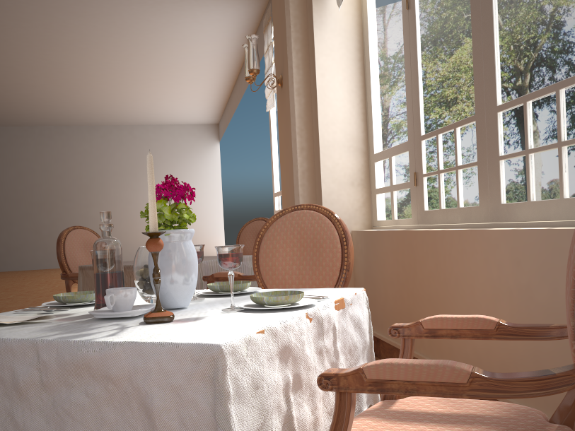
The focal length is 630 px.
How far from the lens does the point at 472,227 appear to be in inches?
114

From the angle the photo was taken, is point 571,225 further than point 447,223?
No

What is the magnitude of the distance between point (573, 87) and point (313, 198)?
2518mm

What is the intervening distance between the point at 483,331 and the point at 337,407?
1.68 feet

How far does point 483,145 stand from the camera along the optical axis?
9.04 ft

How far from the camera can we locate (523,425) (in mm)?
1207

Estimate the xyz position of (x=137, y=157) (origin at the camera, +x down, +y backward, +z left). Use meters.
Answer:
(-1.67, -18.38, 4.31)

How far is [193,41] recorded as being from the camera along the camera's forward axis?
10599 mm

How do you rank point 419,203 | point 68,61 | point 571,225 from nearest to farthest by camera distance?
point 571,225
point 419,203
point 68,61

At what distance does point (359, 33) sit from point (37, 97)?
11.7m

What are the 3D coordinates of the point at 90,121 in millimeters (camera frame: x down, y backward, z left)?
(-2562, -17594, 5387)

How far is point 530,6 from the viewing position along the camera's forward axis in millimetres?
2372

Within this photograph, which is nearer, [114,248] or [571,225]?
[114,248]

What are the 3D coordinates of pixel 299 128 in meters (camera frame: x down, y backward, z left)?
(-0.62, -4.49, -0.09)

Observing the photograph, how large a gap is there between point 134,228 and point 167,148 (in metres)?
2.54

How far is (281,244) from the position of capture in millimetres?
2290

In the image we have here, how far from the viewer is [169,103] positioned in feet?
51.1

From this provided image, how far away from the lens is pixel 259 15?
9.46m

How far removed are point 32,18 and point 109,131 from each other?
915 cm

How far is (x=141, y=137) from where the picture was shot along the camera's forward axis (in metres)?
18.4

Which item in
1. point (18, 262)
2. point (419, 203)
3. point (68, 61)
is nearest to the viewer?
point (419, 203)

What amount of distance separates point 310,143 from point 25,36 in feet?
23.9

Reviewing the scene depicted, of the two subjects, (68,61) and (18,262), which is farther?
(18,262)
